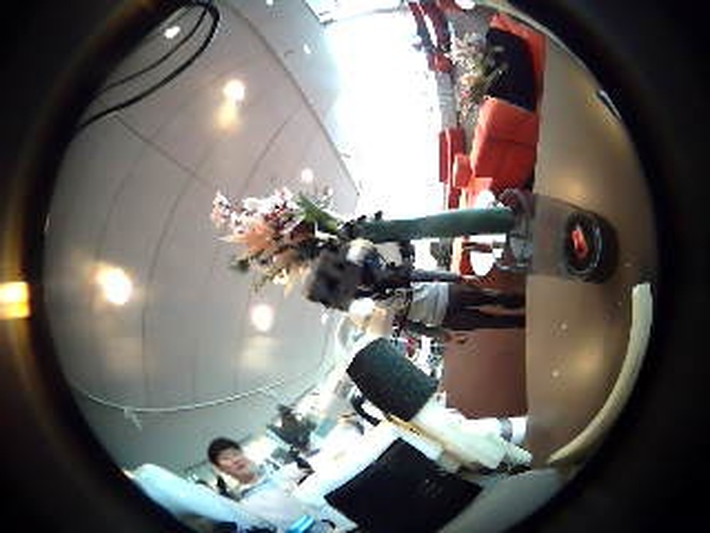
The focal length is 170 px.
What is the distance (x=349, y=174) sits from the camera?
13.814ft

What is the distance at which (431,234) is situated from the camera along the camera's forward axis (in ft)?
0.566

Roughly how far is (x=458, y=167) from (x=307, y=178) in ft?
7.605

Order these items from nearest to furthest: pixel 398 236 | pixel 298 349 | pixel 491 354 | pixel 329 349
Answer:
pixel 398 236 → pixel 491 354 → pixel 298 349 → pixel 329 349

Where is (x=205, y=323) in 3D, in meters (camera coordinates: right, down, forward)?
(-1.399, 0.585, 1.250)

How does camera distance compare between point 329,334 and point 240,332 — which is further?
point 329,334

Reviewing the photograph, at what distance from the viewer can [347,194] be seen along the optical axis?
4.144 metres

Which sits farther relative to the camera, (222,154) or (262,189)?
(262,189)

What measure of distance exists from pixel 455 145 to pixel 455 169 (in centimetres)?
209.9

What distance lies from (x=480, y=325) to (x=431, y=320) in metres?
0.385

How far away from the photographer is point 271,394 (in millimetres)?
2007

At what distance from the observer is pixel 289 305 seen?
7.966 ft

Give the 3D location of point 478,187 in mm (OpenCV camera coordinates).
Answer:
(1514, -884, 1550)

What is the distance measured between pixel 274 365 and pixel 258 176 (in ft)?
8.483

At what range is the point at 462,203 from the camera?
2.224 metres

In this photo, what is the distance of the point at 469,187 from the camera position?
1.872 meters

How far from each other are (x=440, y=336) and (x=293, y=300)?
83.49 inches

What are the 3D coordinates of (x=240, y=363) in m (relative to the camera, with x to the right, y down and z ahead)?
(-1.296, 1.198, 1.592)

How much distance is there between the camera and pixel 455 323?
105.1 centimetres

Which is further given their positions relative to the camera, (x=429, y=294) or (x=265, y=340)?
(x=265, y=340)

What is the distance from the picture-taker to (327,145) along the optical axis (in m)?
3.094

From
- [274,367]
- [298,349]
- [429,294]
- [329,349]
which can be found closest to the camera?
[429,294]

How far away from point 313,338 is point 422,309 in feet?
8.514
